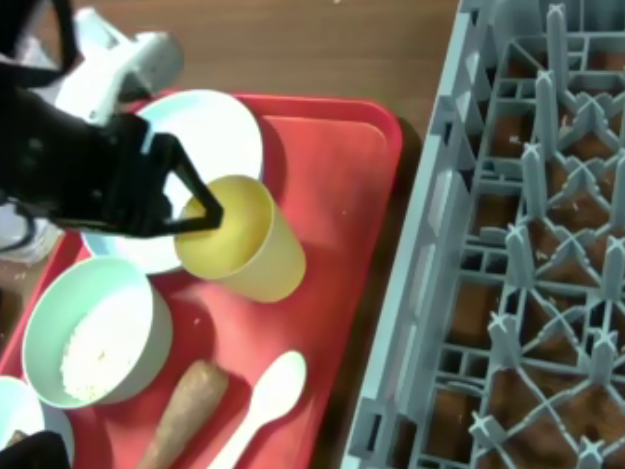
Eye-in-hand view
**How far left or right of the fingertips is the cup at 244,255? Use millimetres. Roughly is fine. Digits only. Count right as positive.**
-79

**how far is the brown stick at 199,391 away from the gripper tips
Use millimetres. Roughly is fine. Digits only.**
350

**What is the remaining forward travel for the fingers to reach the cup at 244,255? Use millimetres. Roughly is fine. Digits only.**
301

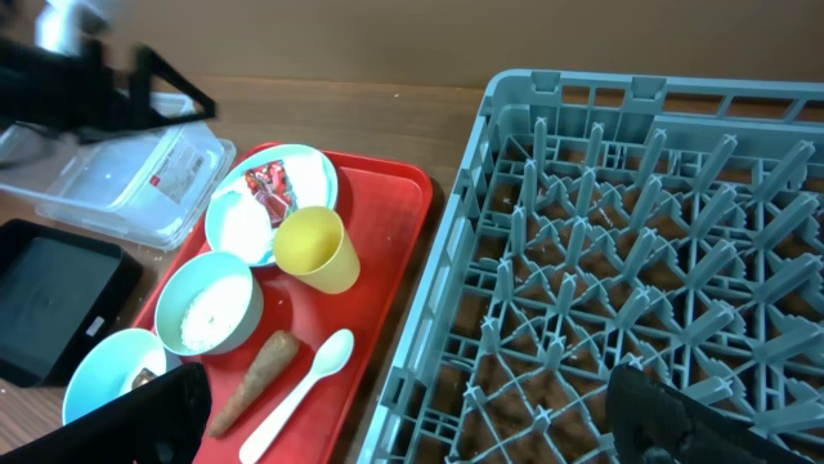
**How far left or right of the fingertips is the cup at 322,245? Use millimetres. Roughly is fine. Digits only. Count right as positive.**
-93

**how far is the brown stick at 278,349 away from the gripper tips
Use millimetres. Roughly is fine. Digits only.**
361

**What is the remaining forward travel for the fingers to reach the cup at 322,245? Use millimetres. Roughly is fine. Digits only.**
328

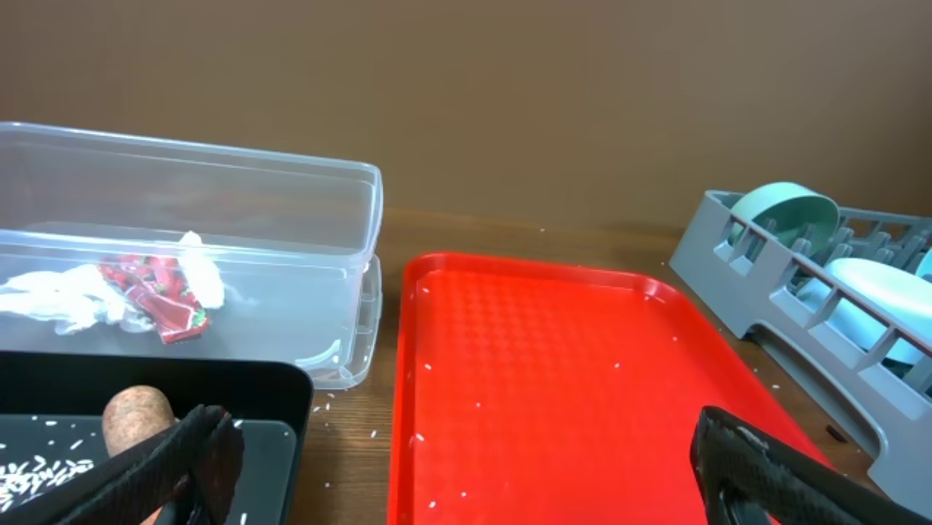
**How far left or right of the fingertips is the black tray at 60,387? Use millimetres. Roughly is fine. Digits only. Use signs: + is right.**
-234

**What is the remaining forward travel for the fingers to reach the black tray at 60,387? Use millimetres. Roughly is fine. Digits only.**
140

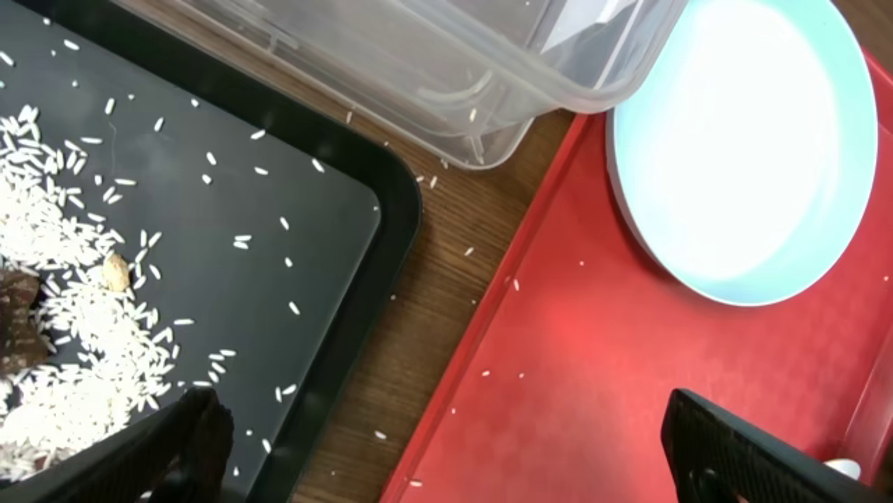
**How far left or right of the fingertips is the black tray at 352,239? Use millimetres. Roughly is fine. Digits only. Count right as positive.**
-43

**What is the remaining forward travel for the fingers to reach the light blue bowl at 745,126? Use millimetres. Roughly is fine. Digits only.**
202

